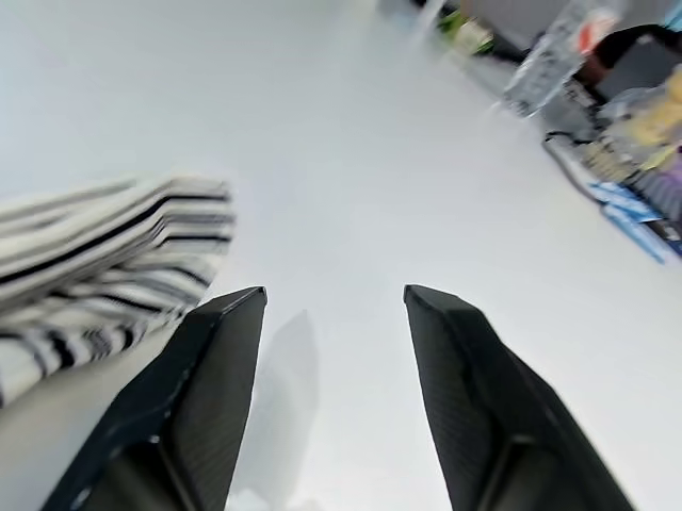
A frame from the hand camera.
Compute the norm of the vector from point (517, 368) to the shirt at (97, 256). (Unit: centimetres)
Around 14.7 cm.

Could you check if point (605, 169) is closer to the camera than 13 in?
Nope.

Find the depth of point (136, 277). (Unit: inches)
Around 5.2 in.

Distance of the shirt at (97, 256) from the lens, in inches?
Around 5.0 in.

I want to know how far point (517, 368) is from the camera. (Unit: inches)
Around 2.4 in.

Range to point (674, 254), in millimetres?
Around 480 mm.

